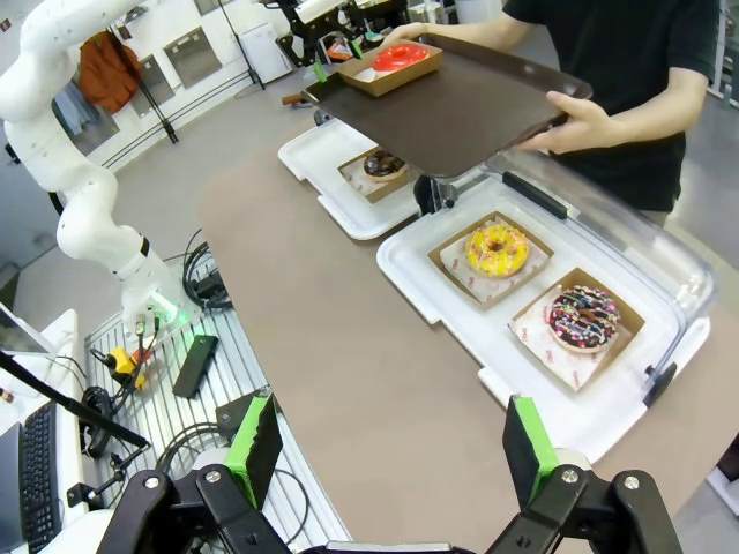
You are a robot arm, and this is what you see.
the yellow donut at pixel (497, 251) real width	9.4 cm
